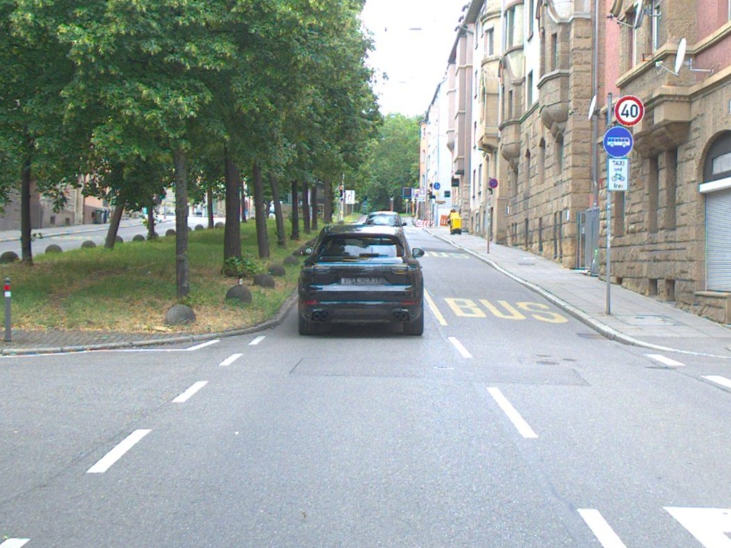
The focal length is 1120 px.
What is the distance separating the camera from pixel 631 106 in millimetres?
22092

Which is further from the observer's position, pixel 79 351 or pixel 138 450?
pixel 79 351

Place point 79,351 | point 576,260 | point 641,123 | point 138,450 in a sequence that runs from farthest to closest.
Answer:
point 576,260, point 641,123, point 79,351, point 138,450

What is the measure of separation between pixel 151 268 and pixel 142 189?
336 cm

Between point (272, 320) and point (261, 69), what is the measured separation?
421cm

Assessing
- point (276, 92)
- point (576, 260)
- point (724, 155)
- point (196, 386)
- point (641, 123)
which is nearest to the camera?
point (196, 386)

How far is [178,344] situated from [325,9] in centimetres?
529

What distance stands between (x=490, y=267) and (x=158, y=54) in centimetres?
2256

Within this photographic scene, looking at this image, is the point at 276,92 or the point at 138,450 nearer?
the point at 138,450

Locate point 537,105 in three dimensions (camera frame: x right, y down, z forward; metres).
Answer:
(7.00, -6.55, 44.96)

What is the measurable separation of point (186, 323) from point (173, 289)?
11.1 feet

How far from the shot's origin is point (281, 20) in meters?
17.3

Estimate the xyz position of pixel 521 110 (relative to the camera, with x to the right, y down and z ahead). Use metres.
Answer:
(7.06, -7.05, 49.89)

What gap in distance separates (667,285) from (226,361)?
1409cm

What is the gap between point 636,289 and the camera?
27662mm

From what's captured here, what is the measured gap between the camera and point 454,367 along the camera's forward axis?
13399 mm

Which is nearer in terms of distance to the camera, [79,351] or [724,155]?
[79,351]

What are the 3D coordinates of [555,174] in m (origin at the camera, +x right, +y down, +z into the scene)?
(6.96, -3.47, 40.59)

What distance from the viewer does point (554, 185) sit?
4071 cm

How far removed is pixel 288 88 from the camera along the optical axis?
61.8ft

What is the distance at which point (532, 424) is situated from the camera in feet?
30.9

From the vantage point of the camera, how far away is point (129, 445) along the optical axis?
26.6 ft

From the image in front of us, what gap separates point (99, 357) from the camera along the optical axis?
14.1m
